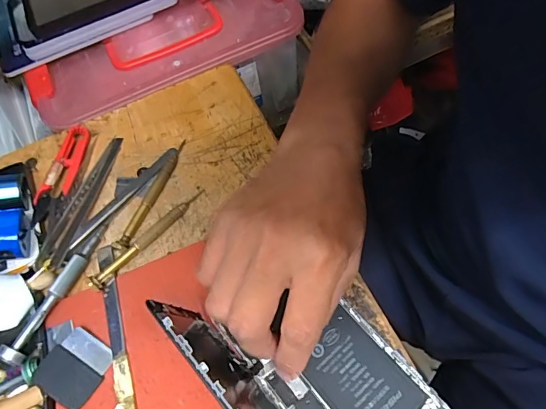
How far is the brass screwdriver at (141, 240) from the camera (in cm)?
32.8
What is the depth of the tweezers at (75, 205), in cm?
34.7
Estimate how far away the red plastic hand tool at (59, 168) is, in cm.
36.2
